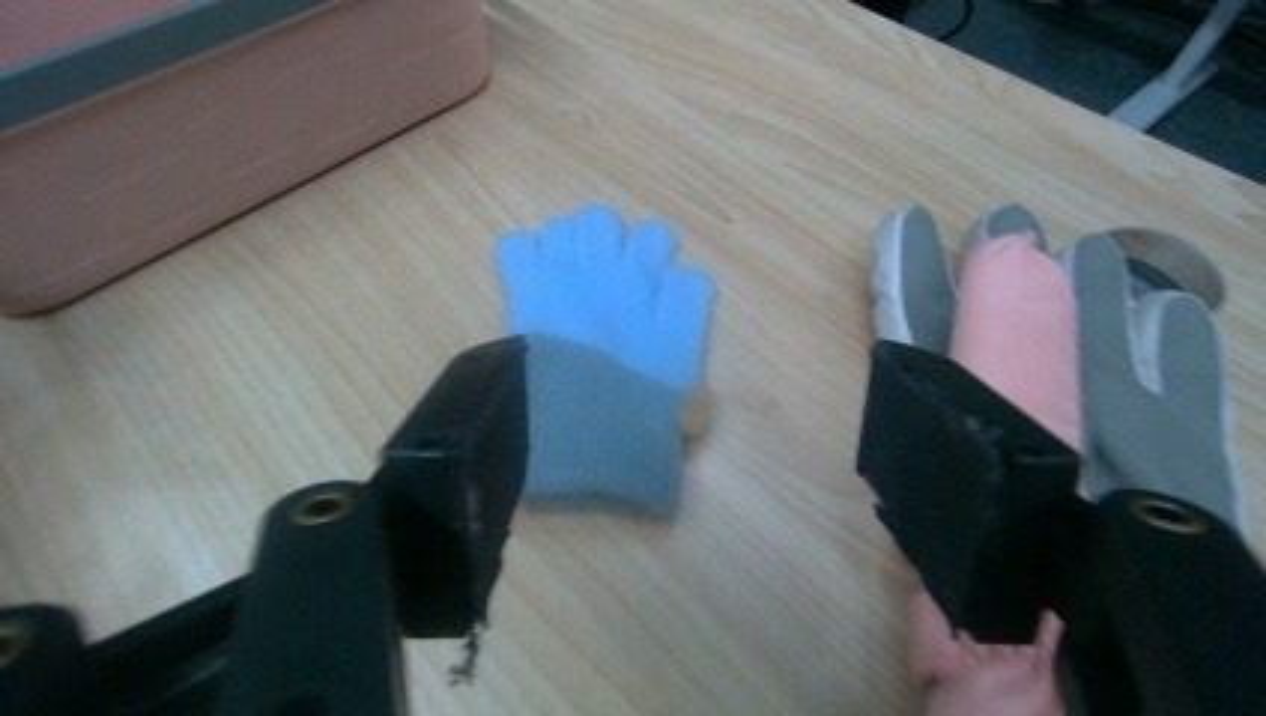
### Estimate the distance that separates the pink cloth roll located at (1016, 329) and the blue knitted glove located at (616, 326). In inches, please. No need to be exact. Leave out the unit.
5

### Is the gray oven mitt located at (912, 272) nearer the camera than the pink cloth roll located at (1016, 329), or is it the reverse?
pink cloth roll

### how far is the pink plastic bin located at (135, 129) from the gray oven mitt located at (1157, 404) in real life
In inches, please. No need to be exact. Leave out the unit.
14

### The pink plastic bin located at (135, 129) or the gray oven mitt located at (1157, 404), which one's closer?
gray oven mitt

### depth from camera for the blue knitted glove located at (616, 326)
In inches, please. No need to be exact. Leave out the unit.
9

